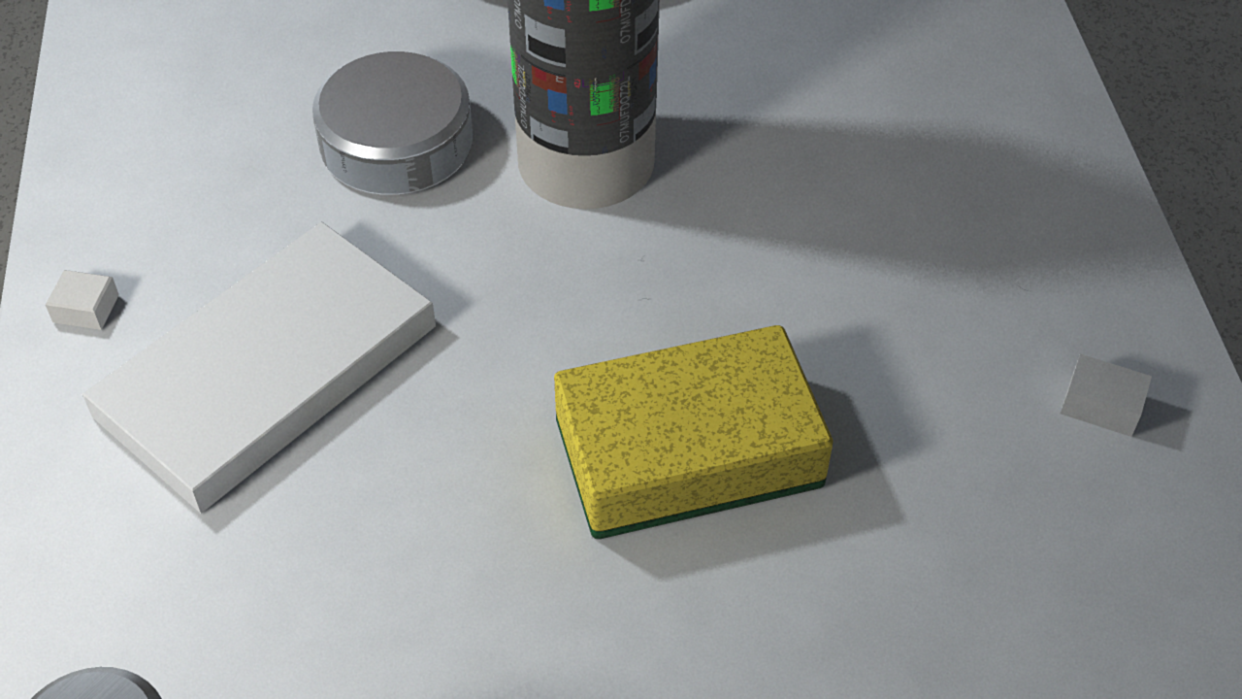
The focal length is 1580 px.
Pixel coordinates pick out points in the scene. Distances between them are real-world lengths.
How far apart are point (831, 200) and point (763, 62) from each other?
11.6 centimetres

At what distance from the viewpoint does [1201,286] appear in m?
1.67

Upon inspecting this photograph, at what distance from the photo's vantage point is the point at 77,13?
95.6 centimetres

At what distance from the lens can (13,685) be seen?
679 mm

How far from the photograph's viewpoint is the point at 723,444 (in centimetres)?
71.5

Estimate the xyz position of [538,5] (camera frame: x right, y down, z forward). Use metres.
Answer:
(-0.040, -0.164, 0.756)

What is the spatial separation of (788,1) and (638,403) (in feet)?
1.14

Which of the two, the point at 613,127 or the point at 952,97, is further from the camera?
the point at 952,97

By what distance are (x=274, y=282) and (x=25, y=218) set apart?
0.521 ft

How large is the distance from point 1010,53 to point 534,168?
0.30 metres

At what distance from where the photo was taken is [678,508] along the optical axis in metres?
0.72

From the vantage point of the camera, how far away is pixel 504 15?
95.7 centimetres

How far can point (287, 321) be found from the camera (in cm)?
78.0

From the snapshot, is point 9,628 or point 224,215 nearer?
point 9,628

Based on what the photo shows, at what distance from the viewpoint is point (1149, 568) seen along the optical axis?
718 mm

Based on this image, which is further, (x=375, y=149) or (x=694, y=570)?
(x=375, y=149)

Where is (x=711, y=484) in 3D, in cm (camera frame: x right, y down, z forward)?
(4.1, 6.1, 71.5)
